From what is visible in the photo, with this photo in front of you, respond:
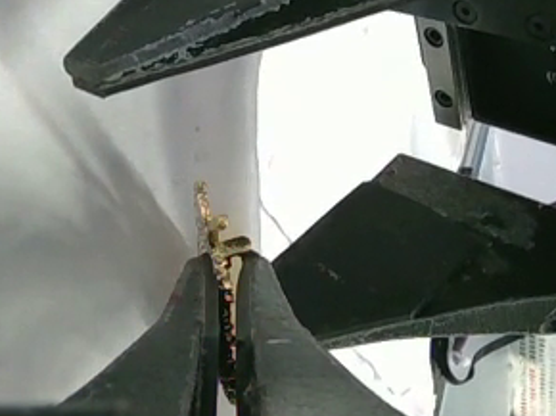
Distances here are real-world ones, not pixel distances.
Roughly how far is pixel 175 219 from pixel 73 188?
4.5cm

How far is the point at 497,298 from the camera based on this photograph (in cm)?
17.2

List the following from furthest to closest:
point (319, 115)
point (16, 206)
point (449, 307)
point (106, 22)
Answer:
point (319, 115) → point (449, 307) → point (16, 206) → point (106, 22)

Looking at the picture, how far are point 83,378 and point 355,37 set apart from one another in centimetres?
24.5

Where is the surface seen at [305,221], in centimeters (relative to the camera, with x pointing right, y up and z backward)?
(1.1, -0.5, -31.2)

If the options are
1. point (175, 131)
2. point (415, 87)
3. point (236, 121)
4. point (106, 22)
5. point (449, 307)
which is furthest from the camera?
point (415, 87)

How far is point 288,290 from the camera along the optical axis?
188mm

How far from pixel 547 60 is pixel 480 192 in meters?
0.037

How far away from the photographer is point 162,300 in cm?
20.7

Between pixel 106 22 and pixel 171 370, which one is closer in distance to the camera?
pixel 171 370

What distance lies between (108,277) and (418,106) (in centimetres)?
35.4

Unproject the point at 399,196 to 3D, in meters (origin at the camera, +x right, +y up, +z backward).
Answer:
(0.032, 0.003, -0.201)

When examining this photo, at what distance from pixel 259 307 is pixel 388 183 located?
0.102 m

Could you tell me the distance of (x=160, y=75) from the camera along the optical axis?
12.6 cm

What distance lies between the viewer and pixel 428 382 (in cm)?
52.5

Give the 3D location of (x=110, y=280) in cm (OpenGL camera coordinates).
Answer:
(-4.2, -1.8, -18.5)

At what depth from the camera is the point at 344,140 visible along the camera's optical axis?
1.170 ft

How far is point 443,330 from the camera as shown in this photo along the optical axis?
17.6 cm

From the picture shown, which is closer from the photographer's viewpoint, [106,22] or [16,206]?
[106,22]

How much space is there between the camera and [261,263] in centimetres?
13.8

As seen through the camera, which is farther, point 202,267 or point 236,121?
point 236,121

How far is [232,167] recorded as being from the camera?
0.244 m

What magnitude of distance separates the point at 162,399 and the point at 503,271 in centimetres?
11.7
